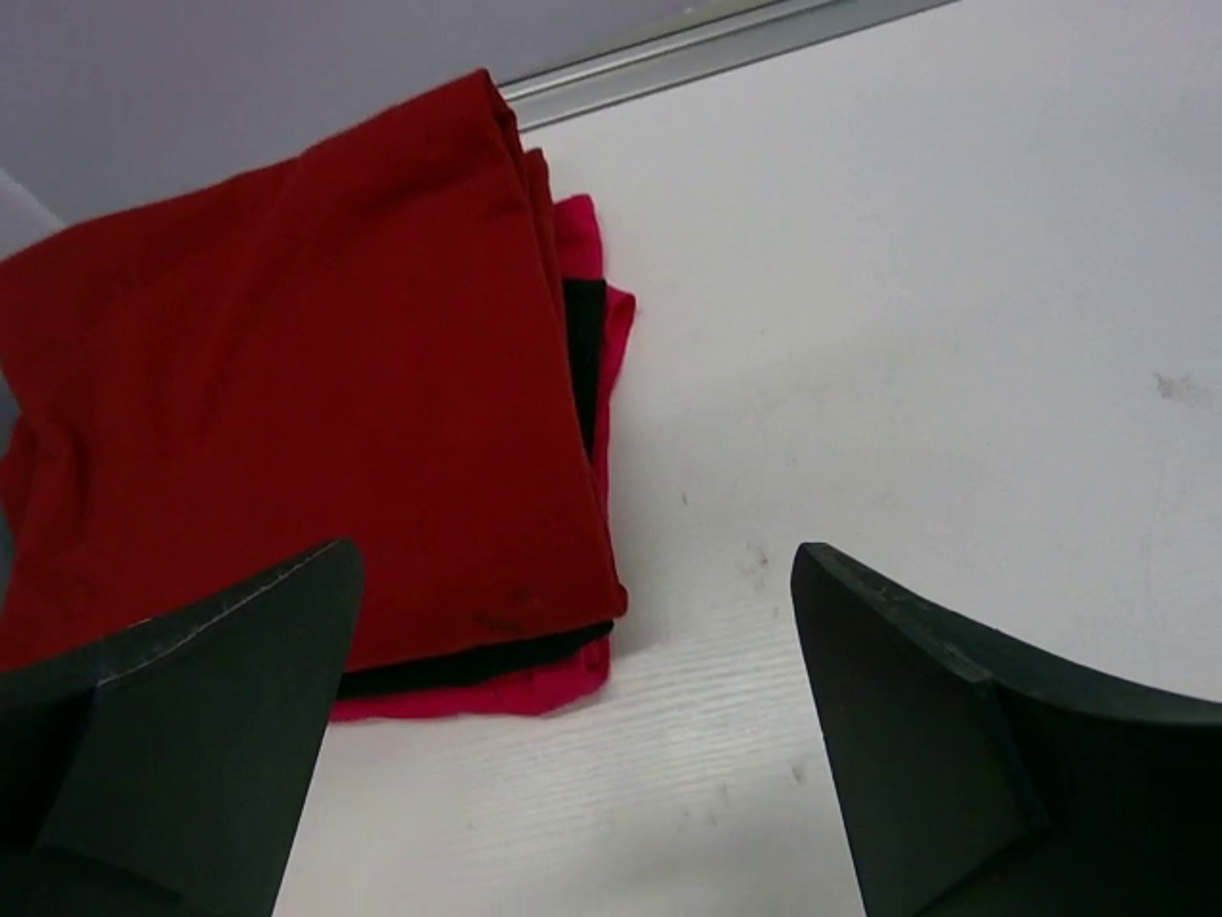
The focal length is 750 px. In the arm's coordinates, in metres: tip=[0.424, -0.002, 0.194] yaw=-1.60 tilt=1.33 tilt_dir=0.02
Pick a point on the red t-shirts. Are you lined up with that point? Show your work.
Red t-shirts: at (306, 383)
Where the gripper would land if lowered straight down: (662, 693)
Offset right in the image ≈ -0.133 m
Offset up in the image ≈ 0.110 m
Image right, in the arm's axes = (cos(yaw), sin(yaw)) = (cos(-1.60), sin(-1.60)) = (-0.029, -1.000)
Image up, in the arm's axes = (-sin(yaw), cos(yaw)) = (1.000, -0.029)
Move = offset right × image right + offset up × image up = -0.133 × (-0.029, -1.000) + 0.110 × (1.000, -0.029) = (0.114, 0.130) m
Goal = tip + move = (0.424, -0.002) + (0.114, 0.130) = (0.538, 0.128) m
Length of the move = √(0.114² + 0.130²) = 0.173 m
Lined up (within 0.02 m)? 0.173 ≥ 0.02, so no
